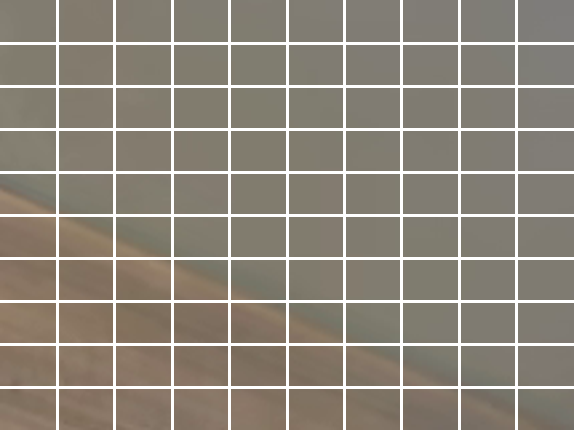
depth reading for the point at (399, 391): 66.0 cm
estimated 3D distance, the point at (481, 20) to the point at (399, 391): 25.9 cm
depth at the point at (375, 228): 67.6 cm
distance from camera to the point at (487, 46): 63.6 cm
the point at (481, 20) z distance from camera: 62.9 cm
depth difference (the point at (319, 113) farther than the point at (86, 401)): 20.2 cm
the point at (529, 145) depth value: 66.8 cm
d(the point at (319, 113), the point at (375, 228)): 9.9 cm
